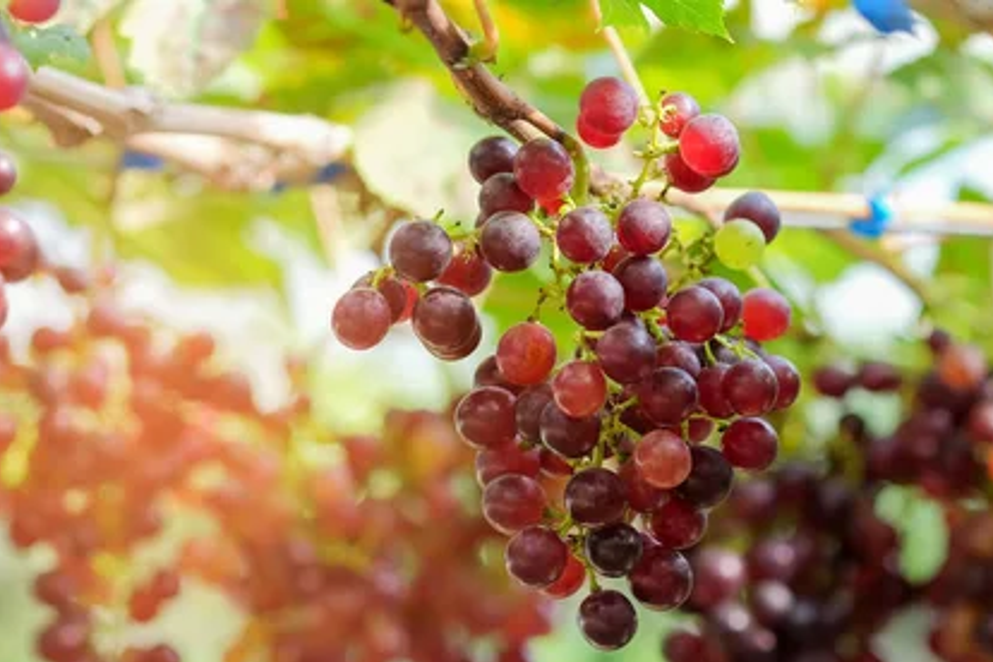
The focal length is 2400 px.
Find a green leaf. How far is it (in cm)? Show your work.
Location: (418, 149)
Endpoints: (387, 89), (468, 221)
Span in the image = sqrt((468 - 387)^2 + (221 - 89)^2) = 155 px
Actual span: about 5.5 cm
Distance from the camera = focal length * actual span / span in the image = 2400 * 5.5 / 155 = 85.2 cm
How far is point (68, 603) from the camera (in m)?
0.96
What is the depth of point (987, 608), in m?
0.96
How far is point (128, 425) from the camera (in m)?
0.96
